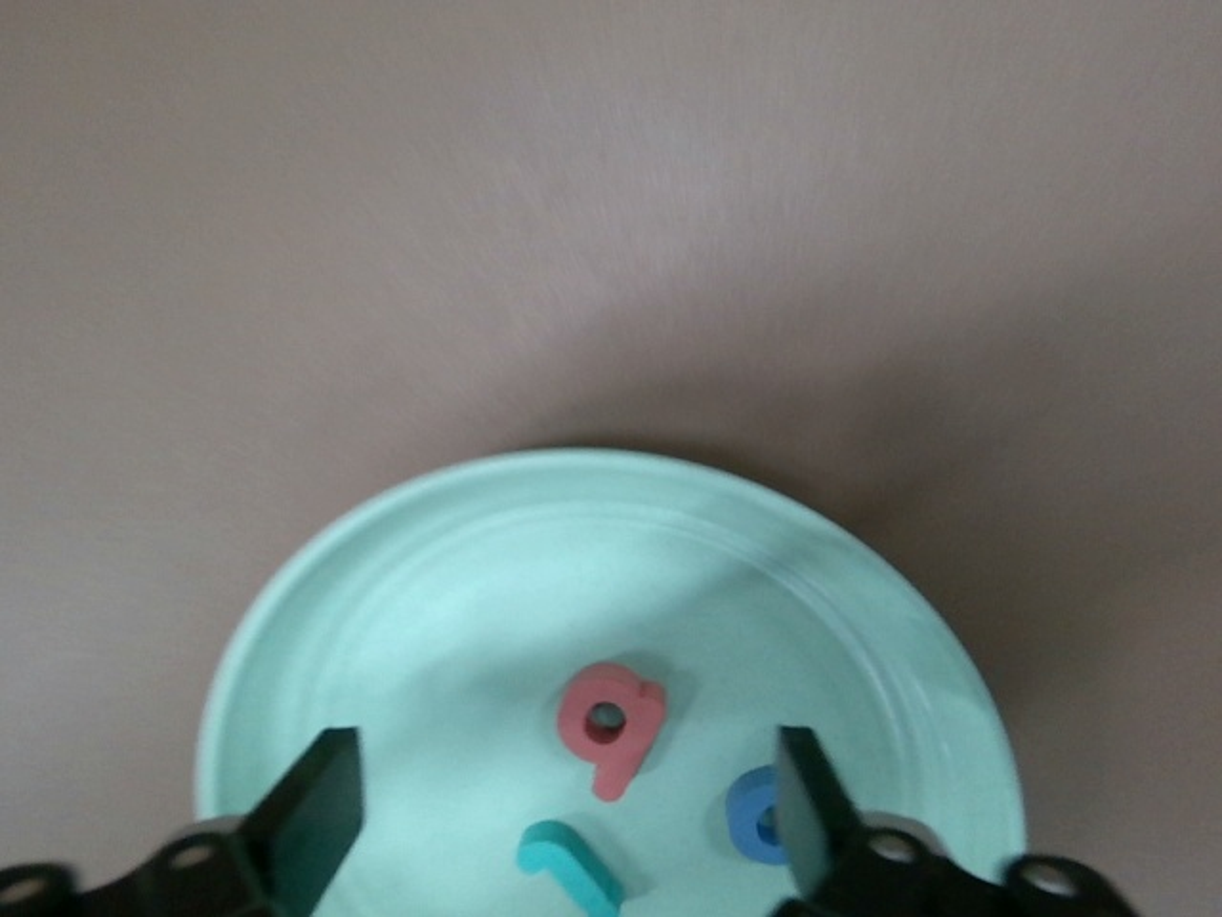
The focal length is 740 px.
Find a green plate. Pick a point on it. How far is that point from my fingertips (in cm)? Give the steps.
Where the fingertips would meet: at (570, 746), depth ≈ 16.4 cm
Green plate: at (430, 625), depth ≈ 18.8 cm
Forward = object depth - fingertip depth = 18.8 - 16.4 = 2.4 cm
Right of the fingertips ≈ -3.7 cm
Down from the fingertips ≈ -2.2 cm
Total distance = √(forward² + right² + down²) = √(2.4² + (-3.7)² + (-2.2)²) = 4.9 cm
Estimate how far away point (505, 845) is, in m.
0.200
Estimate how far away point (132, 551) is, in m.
0.203
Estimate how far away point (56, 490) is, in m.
0.202
